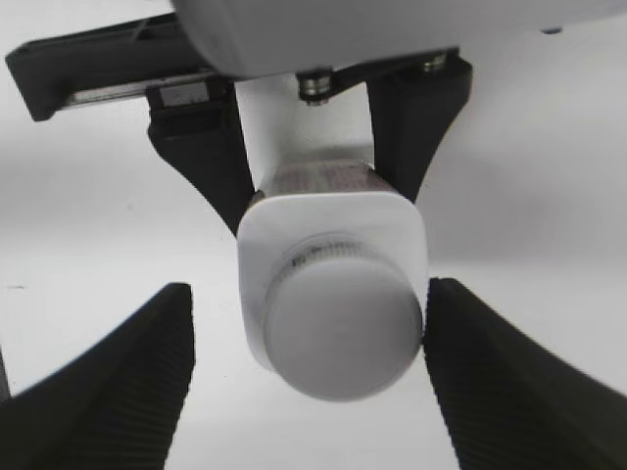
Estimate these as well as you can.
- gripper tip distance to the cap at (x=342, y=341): 1.3 cm
